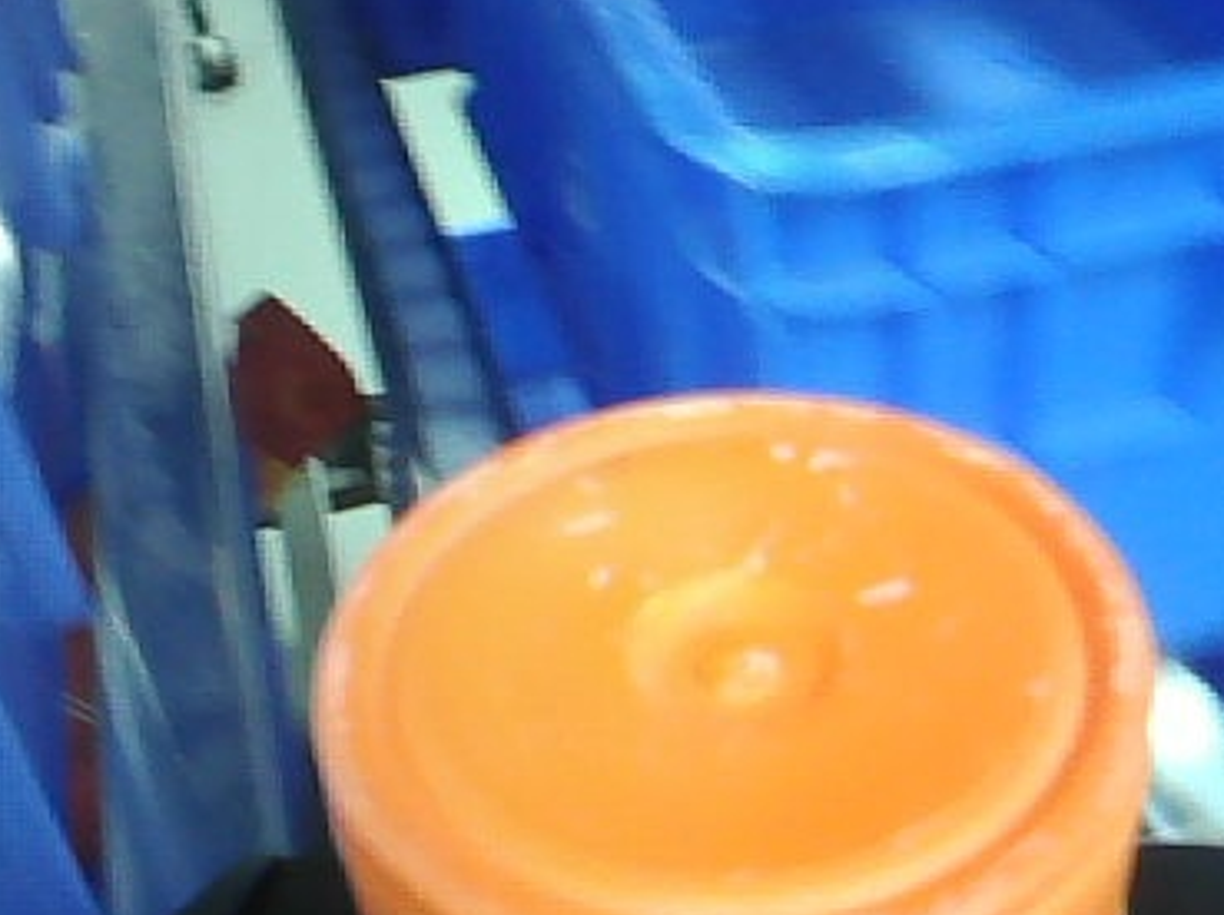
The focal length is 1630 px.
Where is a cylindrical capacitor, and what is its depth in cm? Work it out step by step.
Position in the image: (741, 731)
Edges: (349, 876), (1132, 876)
Size in the image = 1132 - 349 = 783 px
Real size ≈ 4.1 cm
Depth = focal length * real size / size in the image = 1630 * 4.1 / 783 = 8.5 cm
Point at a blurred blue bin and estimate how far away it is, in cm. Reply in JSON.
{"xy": [1202, 137], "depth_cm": 32.7}
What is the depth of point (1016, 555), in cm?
9.4
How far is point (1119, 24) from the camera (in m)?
0.722
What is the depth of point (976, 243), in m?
0.326
